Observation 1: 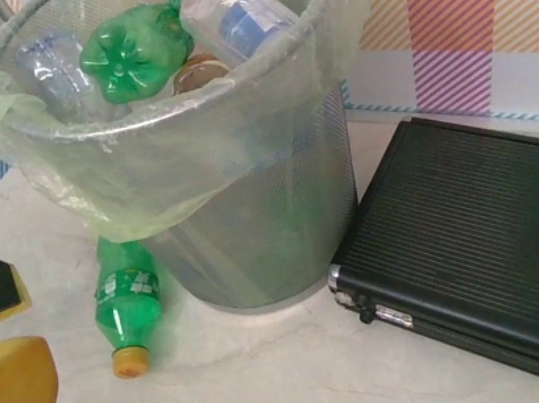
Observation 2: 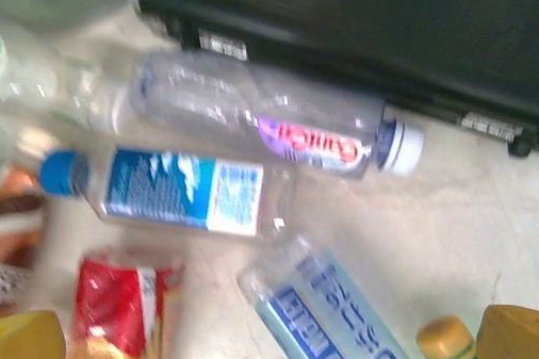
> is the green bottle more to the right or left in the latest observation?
right
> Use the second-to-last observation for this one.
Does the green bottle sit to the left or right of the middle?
left
